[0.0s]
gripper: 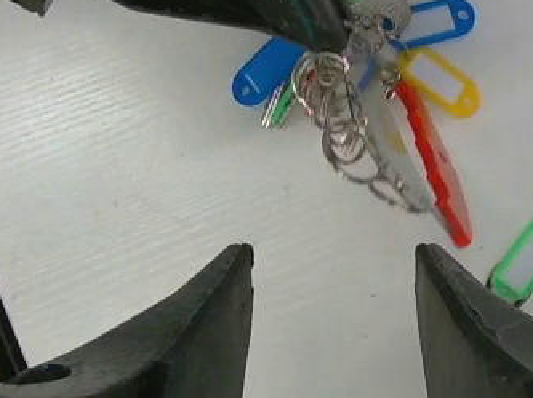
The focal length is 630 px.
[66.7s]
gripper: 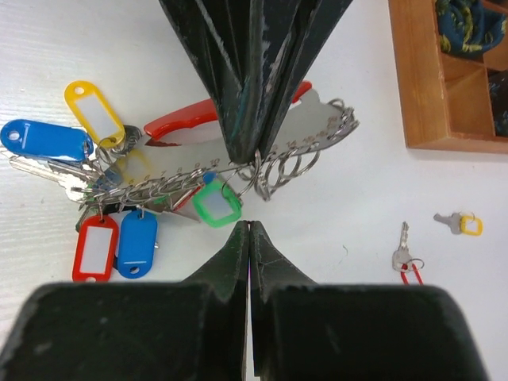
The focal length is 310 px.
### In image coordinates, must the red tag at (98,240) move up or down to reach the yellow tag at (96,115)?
Up

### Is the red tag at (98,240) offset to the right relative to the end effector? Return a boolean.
False

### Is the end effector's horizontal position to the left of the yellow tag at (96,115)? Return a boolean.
False

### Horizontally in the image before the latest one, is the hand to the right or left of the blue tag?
Left

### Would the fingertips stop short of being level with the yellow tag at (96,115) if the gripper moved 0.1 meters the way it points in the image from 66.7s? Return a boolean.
False

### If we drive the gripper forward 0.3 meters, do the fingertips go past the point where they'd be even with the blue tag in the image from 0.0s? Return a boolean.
True

